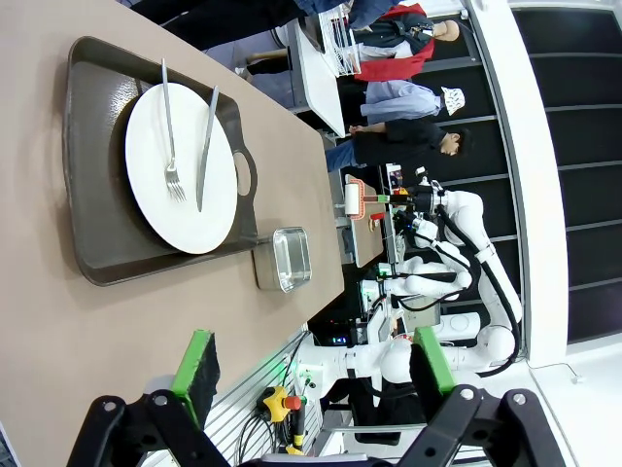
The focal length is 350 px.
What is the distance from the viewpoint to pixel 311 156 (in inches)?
44.52

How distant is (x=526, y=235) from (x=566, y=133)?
1.51 metres

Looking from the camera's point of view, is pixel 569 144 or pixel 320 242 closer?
pixel 320 242

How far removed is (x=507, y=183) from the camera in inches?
164.23

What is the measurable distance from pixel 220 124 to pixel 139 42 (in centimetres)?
20.3

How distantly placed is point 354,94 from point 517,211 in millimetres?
2947

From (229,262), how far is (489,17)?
5040 mm

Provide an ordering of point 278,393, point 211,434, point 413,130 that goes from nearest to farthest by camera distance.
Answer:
point 211,434, point 278,393, point 413,130

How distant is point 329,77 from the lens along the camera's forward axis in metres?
1.61

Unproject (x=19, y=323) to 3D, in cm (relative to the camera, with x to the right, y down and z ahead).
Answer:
(-26.6, 7.8, 23.9)

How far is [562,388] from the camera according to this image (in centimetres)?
314.6

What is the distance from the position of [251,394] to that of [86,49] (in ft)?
2.76

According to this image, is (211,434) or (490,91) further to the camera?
(490,91)

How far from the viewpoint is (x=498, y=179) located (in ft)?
13.79

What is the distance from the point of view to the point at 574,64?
3.42 meters

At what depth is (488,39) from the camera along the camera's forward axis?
375.7 centimetres

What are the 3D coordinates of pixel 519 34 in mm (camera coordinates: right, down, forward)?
(2827, -2753, 3592)

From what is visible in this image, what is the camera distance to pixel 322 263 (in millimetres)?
1090

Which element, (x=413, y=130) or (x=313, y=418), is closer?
(x=313, y=418)

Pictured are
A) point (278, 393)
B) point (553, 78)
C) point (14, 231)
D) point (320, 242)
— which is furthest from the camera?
point (553, 78)

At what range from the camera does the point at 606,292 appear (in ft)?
12.20

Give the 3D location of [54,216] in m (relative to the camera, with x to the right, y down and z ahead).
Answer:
(-0.260, -0.023, 0.294)

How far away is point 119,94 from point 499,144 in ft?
15.63
